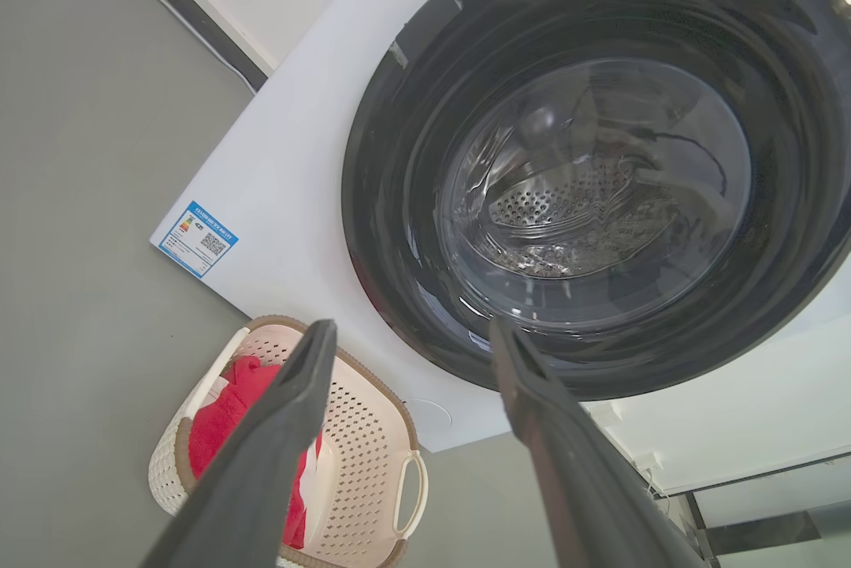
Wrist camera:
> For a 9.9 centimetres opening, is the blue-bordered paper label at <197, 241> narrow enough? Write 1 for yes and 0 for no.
1
